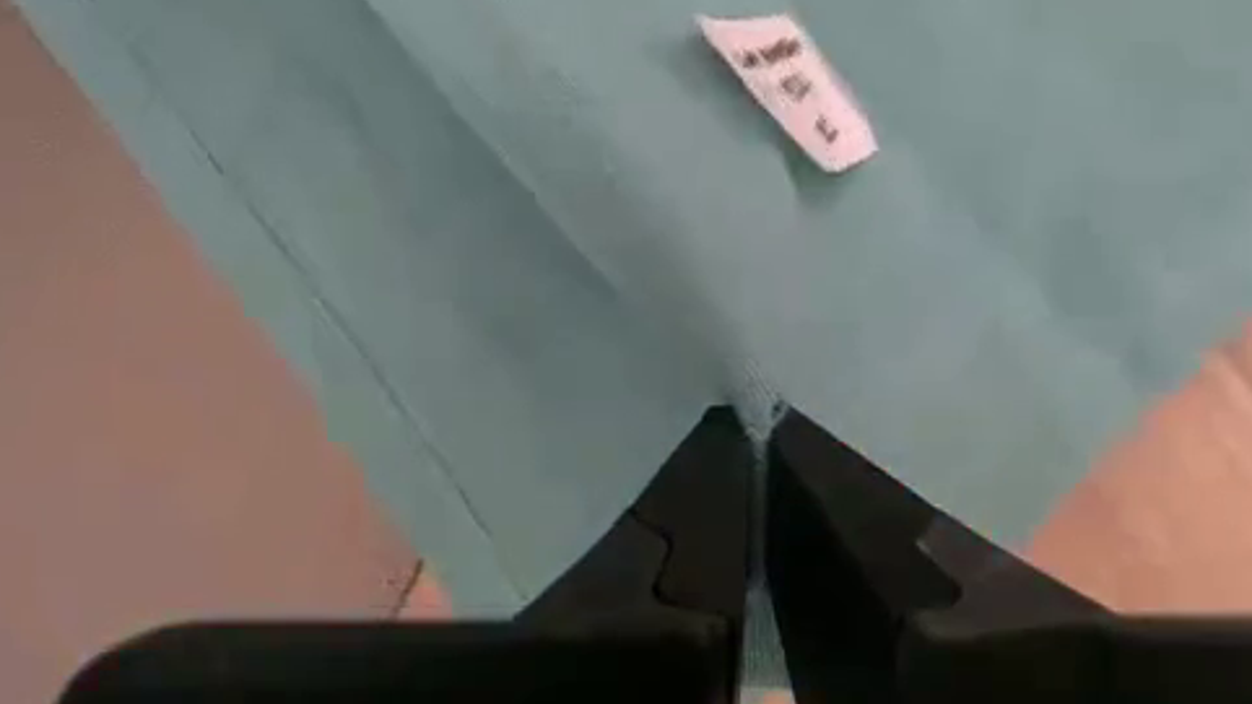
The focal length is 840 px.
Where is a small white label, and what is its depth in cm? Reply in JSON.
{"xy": [790, 92], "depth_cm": 17.9}
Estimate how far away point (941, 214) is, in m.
0.18
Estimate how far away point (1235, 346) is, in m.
0.17
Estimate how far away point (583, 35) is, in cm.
17.9
